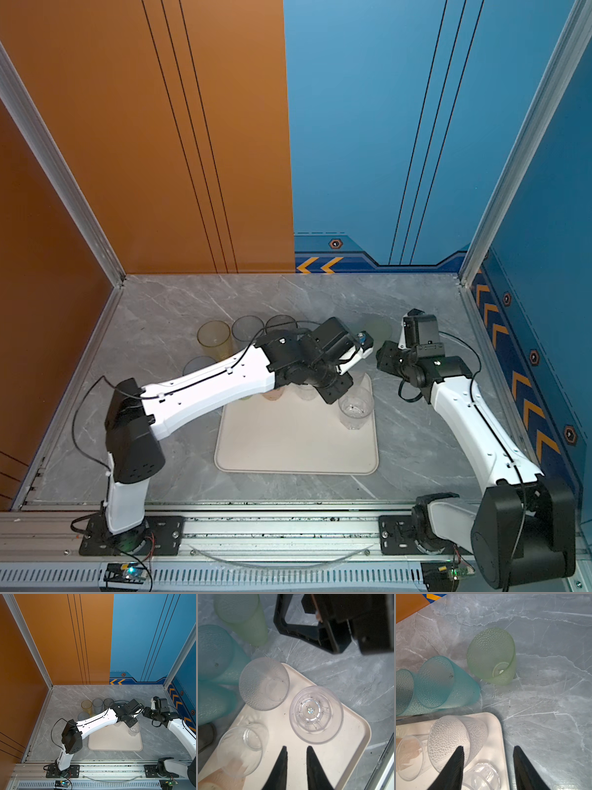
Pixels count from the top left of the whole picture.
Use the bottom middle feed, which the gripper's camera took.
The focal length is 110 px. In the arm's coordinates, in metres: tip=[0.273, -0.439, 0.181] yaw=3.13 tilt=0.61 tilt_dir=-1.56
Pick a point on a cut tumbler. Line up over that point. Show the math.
Cut tumbler: pixel (315, 714)
Going straight down, the gripper lands at: (297, 732)
Error right in the picture ≈ 0.043 m
Error up in the picture ≈ 0.019 m
Picture right, in the arm's axes = (cos(yaw), sin(yaw)) = (cos(3.13), sin(3.13)) = (-1.000, 0.012)
Picture up, in the arm's axes = (-sin(yaw), cos(yaw)) = (-0.012, -1.000)
Move = error right * picture right + error up * picture up = 0.043 * (-1.000, 0.012) + 0.019 * (-0.012, -1.000) = (-0.043, -0.018) m
Goal = tip + move = (0.273, -0.439) + (-0.043, -0.018) = (0.230, -0.457) m
Distance to move = sqrt((-0.043)^2 + (-0.018)^2) = 0.047 m
Lined up already (within 0.02 m)? 0.047 >= 0.02, so no
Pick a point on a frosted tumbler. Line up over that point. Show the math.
Frosted tumbler: pixel (263, 684)
Going straight down, the gripper lands at: (297, 732)
Error right in the picture ≈ -0.050 m
Error up in the picture ≈ 0.069 m
Picture right, in the arm's axes = (cos(yaw), sin(yaw)) = (cos(3.13), sin(3.13)) = (-1.000, 0.012)
Picture up, in the arm's axes = (-sin(yaw), cos(yaw)) = (-0.012, -1.000)
Move = error right * picture right + error up * picture up = -0.050 * (-1.000, 0.012) + 0.069 * (-0.012, -1.000) = (0.049, -0.070) m
Goal = tip + move = (0.273, -0.439) + (0.049, -0.070) = (0.322, -0.509) m
Distance to move = sqrt(0.049^2 + (-0.070)^2) = 0.085 m
Lined up already (within 0.02 m)? 0.085 >= 0.02, so no
